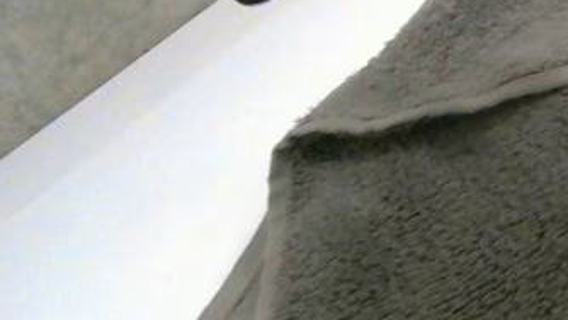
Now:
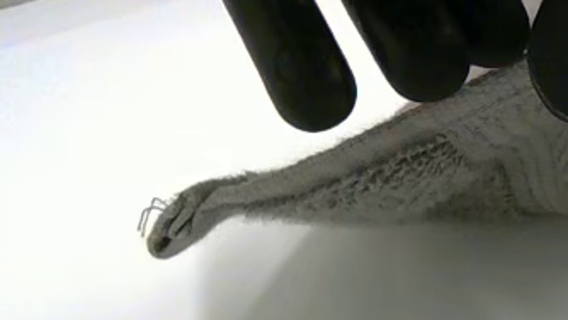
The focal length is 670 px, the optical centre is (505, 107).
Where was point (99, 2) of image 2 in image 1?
[59, 147]
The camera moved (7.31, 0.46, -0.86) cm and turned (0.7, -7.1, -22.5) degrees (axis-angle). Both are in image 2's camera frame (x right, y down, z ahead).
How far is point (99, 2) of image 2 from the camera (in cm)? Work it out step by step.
Match in image 1: (59, 147)
Lens distortion: small
Corrected for the turn = (59, 147) rotated by (-0.7, 7.1, 22.5) degrees = (184, 6)
Parallax in x = 184 - 99 = 85 px
Pixels from centre = 184 - 505 = -321 px
Depth = (focal length · move right - pixels from centre · move ahead) / parallax = (670 · 7.31 - (-321) · (-0.86)) / 85 = (4897.7 - 276.06) / 85 = 4621.64 / 85 = 54.4 cm
